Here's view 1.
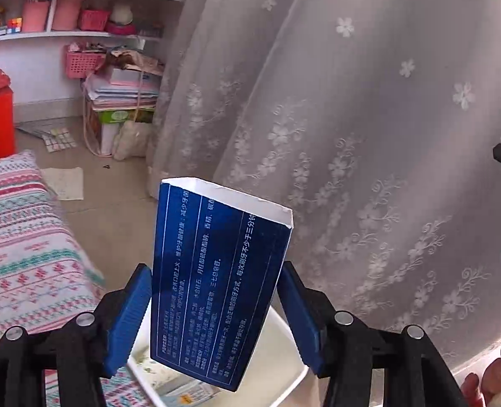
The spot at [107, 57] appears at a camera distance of 697 millimeters.
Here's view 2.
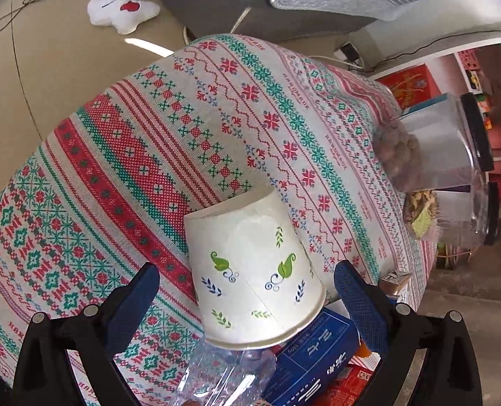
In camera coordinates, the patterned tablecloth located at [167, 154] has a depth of 126 millimeters.
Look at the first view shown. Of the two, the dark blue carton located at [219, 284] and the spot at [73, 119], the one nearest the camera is the dark blue carton located at [219, 284].
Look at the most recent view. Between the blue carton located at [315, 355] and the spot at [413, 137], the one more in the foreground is the blue carton located at [315, 355].
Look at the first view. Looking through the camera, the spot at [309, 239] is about 520 millimeters away.
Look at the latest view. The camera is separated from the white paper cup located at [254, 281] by 99 millimeters.
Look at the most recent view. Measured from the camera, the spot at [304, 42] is 530 millimeters away.
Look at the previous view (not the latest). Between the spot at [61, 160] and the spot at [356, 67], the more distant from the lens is the spot at [61, 160].
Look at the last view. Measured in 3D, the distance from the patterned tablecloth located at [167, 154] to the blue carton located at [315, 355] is 197 millimeters.
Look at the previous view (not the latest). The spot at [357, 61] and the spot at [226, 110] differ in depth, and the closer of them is the spot at [357, 61].
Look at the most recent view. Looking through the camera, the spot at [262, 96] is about 161 millimeters away.
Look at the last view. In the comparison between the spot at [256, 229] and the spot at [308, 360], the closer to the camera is the spot at [256, 229].
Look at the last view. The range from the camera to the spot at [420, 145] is 186 millimeters.
